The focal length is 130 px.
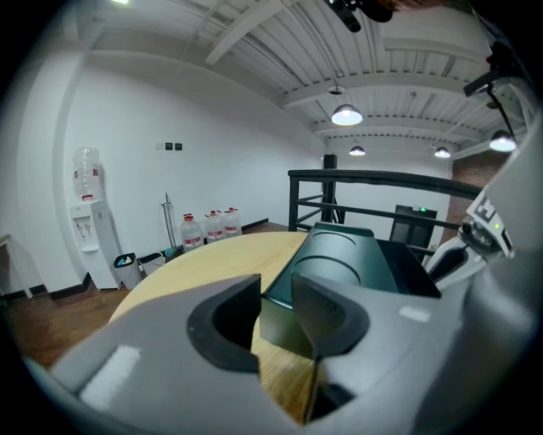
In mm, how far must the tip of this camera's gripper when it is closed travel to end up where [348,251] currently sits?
129

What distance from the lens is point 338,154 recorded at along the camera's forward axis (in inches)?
184.81

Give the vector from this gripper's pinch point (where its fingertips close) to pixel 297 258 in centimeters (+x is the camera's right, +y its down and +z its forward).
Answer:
(2.5, 0.3, 5.8)

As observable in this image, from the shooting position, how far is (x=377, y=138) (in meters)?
3.583

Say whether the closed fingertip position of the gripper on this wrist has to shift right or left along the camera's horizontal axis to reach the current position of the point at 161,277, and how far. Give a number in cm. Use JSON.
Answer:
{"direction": "left", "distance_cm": 23.4}

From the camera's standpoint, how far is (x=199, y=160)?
1.382 metres

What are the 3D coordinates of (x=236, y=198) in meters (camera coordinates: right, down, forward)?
(-0.577, -0.295, 1.933)

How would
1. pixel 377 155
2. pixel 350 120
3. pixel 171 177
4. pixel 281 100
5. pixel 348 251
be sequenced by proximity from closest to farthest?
1. pixel 348 251
2. pixel 171 177
3. pixel 350 120
4. pixel 281 100
5. pixel 377 155

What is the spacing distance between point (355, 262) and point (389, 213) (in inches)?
26.34

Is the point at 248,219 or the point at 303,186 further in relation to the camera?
the point at 303,186

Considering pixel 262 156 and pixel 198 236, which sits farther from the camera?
pixel 262 156

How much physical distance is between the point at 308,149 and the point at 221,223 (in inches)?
132.90

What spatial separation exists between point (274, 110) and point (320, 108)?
1.348 m

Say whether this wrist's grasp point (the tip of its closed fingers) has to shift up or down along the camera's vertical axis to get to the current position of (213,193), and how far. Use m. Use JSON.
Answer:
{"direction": "up", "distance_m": 0.379}

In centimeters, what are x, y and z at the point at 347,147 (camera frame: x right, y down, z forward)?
(298.7, -282.8, 437.5)

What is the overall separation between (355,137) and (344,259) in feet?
19.557

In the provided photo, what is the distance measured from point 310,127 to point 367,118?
1.687 m

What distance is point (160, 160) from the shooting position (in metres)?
1.035

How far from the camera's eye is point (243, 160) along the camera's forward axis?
1897mm

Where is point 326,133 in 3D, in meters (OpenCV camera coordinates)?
(2.026, -3.211, 4.204)

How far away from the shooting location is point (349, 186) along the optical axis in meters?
4.476

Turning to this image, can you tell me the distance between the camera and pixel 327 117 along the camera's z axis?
2.990 meters

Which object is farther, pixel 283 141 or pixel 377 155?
pixel 377 155

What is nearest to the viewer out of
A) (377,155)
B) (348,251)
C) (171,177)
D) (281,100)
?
(348,251)

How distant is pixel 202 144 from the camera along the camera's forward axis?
1.353 m

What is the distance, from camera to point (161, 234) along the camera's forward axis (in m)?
1.174

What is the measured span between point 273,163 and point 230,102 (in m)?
1.333
